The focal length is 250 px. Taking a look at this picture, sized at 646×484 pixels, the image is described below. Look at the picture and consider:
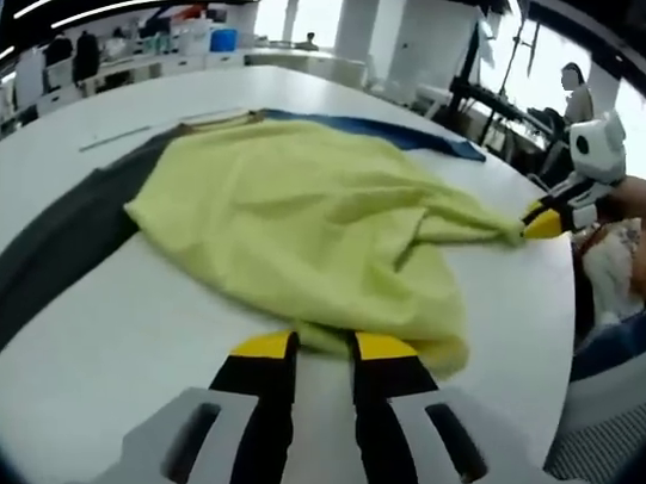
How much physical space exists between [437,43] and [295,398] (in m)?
4.877

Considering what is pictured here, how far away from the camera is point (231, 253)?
14.8 cm

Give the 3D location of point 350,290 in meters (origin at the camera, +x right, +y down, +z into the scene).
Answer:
(0.015, 0.026, 0.135)

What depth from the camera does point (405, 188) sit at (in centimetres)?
22.6

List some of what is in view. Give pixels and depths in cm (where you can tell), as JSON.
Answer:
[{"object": "white table", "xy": [82, 339]}, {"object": "thin pale strip", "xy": [112, 138], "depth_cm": 25.1}, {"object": "dark grey sleeve", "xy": [42, 243]}]

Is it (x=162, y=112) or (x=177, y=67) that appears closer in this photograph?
(x=162, y=112)

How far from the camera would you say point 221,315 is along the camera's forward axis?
0.125m

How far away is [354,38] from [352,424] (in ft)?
14.853

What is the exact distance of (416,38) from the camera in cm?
316.8

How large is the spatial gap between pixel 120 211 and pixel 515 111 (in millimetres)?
802

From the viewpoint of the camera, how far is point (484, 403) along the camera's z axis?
0.104 m

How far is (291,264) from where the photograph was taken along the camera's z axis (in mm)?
145

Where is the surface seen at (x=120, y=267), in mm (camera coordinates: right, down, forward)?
(-133, 20, 127)

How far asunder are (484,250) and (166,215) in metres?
0.270

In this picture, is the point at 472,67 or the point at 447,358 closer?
the point at 447,358

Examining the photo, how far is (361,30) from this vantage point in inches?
115.29

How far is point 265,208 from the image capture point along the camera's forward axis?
18.6 centimetres

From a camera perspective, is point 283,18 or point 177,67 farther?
point 283,18
